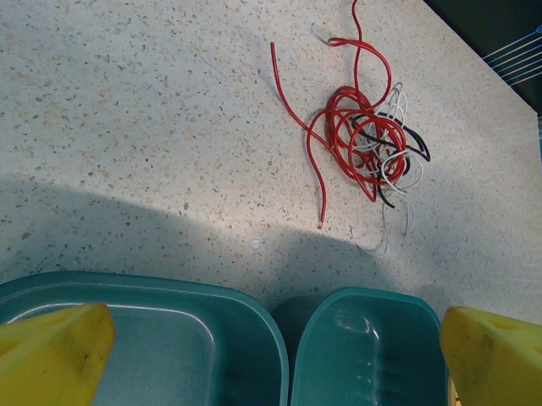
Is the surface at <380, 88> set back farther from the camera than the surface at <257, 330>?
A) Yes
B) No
A) Yes
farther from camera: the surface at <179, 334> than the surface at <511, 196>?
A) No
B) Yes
A) No
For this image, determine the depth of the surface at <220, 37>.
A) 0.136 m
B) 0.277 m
B) 0.277 m
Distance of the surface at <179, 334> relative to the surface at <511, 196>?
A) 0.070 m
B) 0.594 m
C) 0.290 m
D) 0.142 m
B) 0.594 m
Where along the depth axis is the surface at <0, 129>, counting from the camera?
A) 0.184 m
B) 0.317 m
A) 0.184 m
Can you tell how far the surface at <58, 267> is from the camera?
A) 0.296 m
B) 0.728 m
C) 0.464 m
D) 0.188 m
D) 0.188 m
